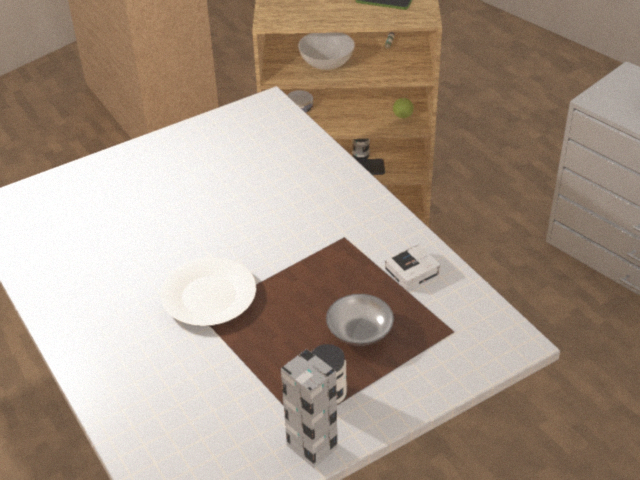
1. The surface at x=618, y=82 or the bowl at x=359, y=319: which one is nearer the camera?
bowl at x=359, y=319
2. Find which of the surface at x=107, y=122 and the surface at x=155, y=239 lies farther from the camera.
surface at x=107, y=122
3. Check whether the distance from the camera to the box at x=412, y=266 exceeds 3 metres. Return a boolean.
False
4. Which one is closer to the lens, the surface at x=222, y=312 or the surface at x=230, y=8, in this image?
surface at x=222, y=312
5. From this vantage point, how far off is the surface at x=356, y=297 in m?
2.01
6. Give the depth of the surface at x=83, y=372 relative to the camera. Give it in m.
1.93
